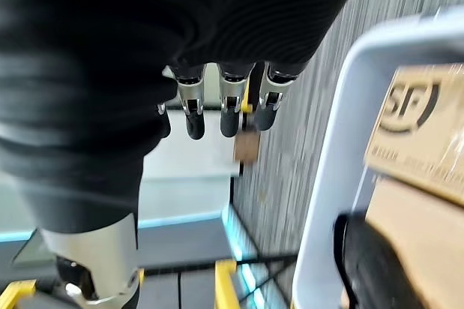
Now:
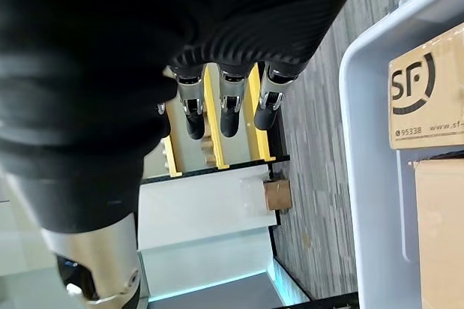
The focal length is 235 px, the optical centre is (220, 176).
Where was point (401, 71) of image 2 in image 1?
[404, 86]
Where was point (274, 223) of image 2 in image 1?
[237, 172]
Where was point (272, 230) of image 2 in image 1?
[233, 179]
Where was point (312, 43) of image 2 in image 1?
on the gripper
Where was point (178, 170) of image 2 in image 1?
hidden
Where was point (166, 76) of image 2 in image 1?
on the gripper
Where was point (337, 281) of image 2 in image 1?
[280, 234]
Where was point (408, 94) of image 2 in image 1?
[399, 116]
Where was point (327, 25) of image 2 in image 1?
on the gripper
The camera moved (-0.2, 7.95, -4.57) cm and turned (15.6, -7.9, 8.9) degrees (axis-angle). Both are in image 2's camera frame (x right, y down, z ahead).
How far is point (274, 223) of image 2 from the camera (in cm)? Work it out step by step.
Same point in image 1: (237, 172)
Lens distortion: small
Without the rotation = (237, 172) rotated by (-15.6, 7.9, -8.9) degrees = (276, 232)
Shift in y = 232 - 223 = 9 px, too small to triangulate
Depth ~ 192.4 cm
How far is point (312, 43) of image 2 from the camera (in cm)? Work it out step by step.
Same point in image 1: it moves with the camera, so can't triangulate
Depth ~ 9.4 cm
